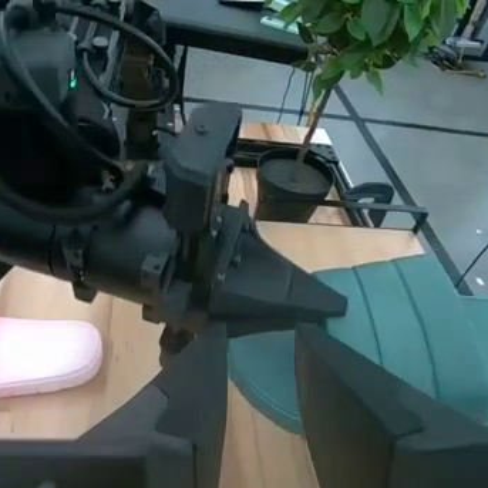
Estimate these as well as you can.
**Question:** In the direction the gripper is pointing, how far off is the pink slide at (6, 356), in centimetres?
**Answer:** It's 31.5 centimetres.

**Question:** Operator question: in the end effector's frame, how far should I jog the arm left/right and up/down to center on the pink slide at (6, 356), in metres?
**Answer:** Go 0.235 metres to the left and 0.208 metres down.

